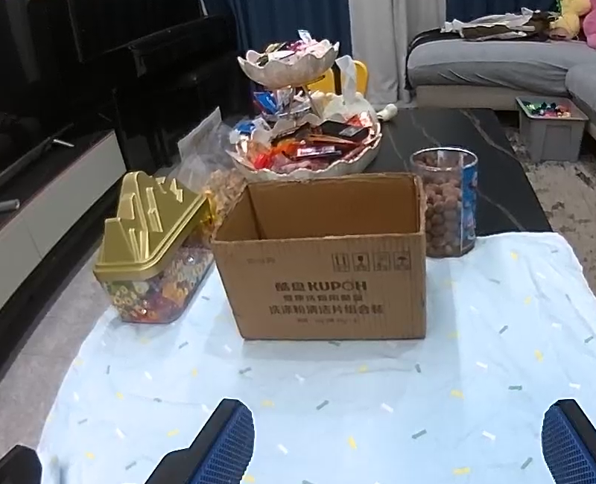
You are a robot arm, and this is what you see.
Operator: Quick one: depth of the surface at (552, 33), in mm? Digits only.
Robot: 2035
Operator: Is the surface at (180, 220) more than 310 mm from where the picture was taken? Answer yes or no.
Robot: yes
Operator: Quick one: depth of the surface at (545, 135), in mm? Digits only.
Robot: 1662
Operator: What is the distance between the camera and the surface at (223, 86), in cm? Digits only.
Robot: 256.4
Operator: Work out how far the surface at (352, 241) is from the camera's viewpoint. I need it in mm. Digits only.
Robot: 458
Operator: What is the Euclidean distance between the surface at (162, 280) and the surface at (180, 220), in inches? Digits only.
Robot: 3.8
